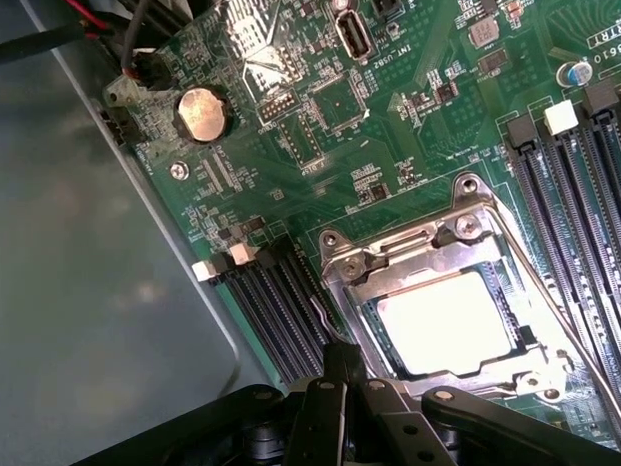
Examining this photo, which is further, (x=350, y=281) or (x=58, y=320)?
(x=350, y=281)

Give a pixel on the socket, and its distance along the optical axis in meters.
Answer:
(448, 292), 0.148 meters

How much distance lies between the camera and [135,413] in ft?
0.435

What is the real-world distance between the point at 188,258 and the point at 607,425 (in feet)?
0.627

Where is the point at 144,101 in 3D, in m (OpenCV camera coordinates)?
(-0.069, -0.054, 0.162)

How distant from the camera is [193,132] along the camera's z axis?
155mm

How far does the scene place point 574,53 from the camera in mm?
118

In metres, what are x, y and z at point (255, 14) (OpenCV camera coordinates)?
(-0.019, -0.077, 0.138)

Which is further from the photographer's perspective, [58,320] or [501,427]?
[58,320]

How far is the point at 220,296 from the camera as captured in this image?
185 millimetres

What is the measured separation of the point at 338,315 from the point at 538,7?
0.427 feet

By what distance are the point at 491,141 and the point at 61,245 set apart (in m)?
0.150

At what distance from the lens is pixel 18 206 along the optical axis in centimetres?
12.4

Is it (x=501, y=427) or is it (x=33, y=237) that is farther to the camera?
(x=33, y=237)

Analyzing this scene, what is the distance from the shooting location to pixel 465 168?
0.453ft

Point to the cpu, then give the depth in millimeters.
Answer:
(443, 322), 153 millimeters

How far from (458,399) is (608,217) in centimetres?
8.2

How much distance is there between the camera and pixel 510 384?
15.8 centimetres

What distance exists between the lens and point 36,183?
13.2 centimetres
